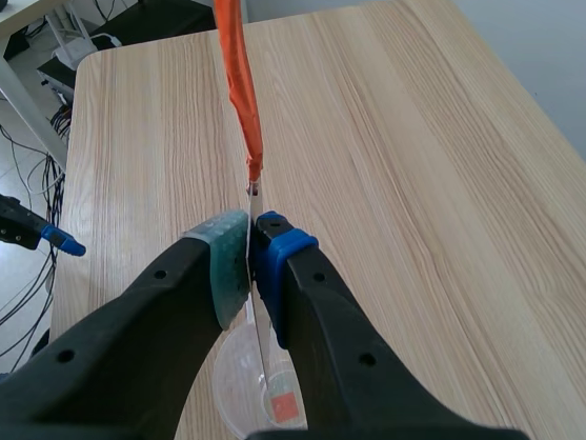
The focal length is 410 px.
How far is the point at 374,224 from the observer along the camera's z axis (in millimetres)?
448

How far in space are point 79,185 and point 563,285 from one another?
542mm

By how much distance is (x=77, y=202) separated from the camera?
482mm

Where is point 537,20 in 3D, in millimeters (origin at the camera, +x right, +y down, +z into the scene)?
(403, -330, 670)

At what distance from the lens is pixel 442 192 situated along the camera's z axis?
0.467m

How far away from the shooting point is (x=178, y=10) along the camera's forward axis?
1162 mm

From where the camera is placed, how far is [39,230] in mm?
326

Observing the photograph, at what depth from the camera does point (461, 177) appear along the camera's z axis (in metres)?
0.477

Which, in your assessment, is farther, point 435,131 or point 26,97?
point 26,97

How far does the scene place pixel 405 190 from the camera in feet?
1.547

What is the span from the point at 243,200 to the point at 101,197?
170 mm

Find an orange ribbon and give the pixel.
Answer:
(235,62)

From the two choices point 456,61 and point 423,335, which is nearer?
point 423,335

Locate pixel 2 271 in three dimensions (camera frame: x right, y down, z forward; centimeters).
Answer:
(-95.6, 16.8, 133.6)

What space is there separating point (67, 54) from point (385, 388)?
1239 mm

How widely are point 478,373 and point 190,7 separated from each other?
118.4cm

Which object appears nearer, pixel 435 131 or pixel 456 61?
pixel 435 131

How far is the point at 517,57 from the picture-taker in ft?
2.390
